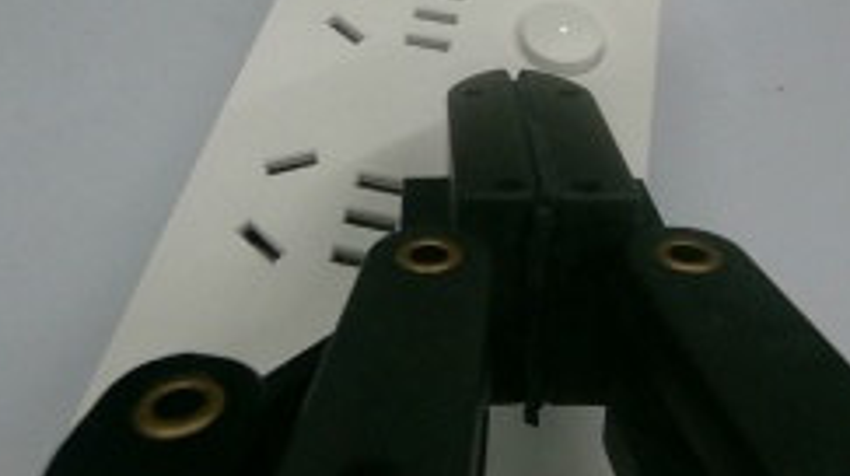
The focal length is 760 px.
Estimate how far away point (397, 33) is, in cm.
13.0
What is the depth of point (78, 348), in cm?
13.0
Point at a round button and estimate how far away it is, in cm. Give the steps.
Pixel: (561, 33)
Edge pixels: (522, 40), (603, 40)
Size in pixels = 603 − 522 = 81 px
Actual size ≈ 1.4 cm
Distance from the camera = focal length × actual size ÷ size in pixels = 760 × 1.4 ÷ 81 = 13.1 cm
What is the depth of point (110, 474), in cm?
5.4
